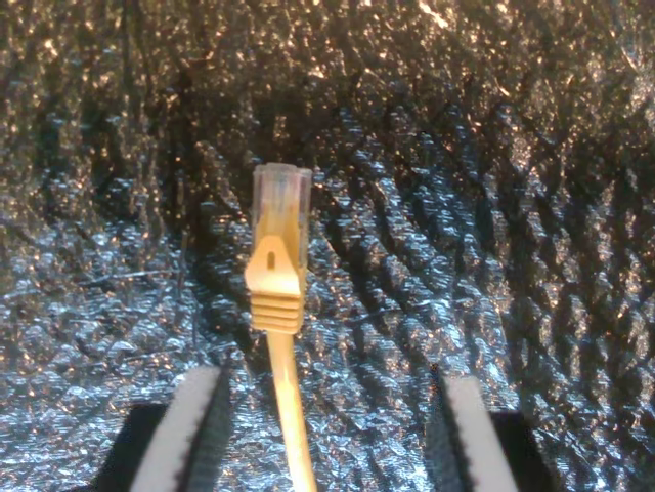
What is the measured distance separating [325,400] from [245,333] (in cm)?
3.1

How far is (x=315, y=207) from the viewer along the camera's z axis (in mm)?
154

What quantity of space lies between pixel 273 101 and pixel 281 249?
0.034m

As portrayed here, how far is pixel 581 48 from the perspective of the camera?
0.147 m

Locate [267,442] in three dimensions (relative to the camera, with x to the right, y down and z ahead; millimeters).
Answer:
(-19, 56, 177)

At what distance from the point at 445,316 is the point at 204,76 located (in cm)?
8.8

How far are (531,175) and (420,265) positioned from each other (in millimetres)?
36

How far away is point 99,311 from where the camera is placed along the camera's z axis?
156 millimetres

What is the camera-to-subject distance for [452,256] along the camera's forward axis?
163 millimetres

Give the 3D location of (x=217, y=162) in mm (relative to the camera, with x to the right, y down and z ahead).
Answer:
(-28, -19, 146)

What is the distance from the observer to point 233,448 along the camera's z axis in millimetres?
177

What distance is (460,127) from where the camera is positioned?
15.1 cm

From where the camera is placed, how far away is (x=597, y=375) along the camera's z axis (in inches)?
7.21

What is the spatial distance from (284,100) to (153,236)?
0.045 meters

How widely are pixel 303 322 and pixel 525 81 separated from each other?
3.23 inches

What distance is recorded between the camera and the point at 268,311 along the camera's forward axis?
14.6 cm

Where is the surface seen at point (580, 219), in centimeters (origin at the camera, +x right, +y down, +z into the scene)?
(6.4, -0.6, 16.4)

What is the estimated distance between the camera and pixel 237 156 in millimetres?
146
